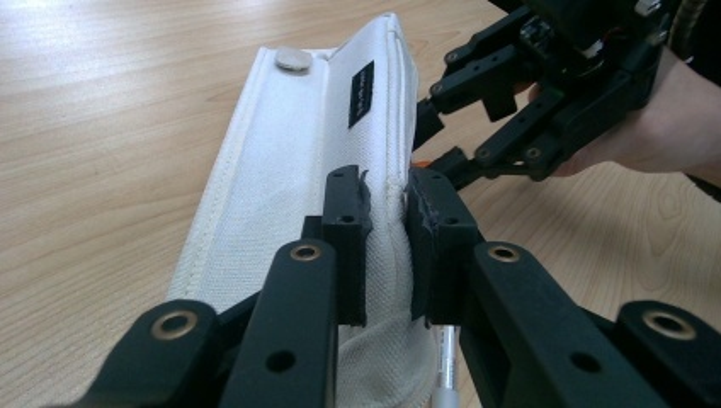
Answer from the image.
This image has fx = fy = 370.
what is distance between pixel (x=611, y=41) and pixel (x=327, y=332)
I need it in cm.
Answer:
18.7
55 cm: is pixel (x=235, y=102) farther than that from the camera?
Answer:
No.
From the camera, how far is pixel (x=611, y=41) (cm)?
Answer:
16.6
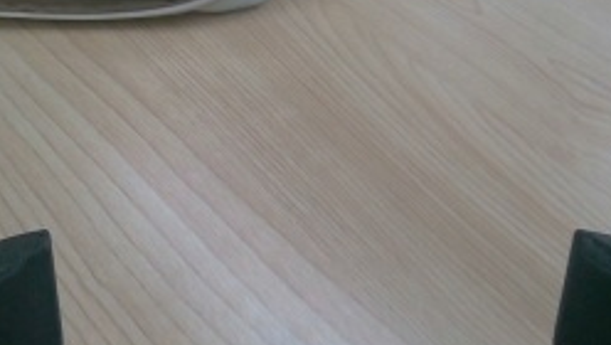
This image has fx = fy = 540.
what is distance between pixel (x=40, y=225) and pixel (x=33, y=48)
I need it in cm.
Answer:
9.0
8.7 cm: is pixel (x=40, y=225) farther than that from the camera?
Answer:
Yes.
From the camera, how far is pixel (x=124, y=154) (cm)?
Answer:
19.9
